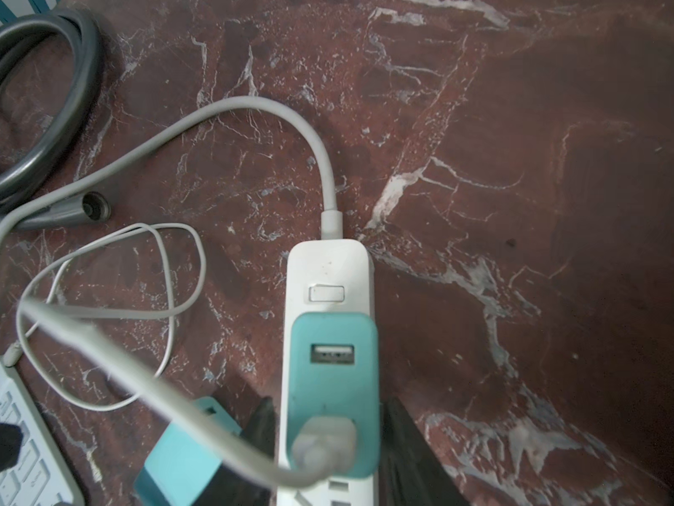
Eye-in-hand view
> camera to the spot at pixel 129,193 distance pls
About 220 millimeters from the camera.
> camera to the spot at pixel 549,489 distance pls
About 120 millimeters from the camera.
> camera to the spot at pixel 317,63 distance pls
About 196 millimeters from the camera.
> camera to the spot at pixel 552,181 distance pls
About 142 millimeters from the camera.
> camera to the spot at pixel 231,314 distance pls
About 174 millimeters from the camera.
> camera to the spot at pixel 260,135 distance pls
About 196 millimeters from the camera.
